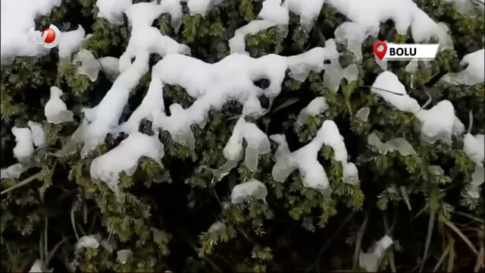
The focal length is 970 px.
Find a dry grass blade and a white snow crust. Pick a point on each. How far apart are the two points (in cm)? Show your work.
Dry grass blade: at (461, 236), depth ≈ 149.3 cm
White snow crust: at (428, 118), depth ≈ 145.2 cm
Gap in the image plane ≈ 18.9 cm
Depth gap = 149.3 − 145.2 = 4.1 cm
Distance = √(gap in the image plane² + depth gap²) = √(18.9² + 4.1²) = 19.3 cm
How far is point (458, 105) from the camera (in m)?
1.495
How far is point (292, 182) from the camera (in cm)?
147.7
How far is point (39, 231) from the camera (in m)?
1.599
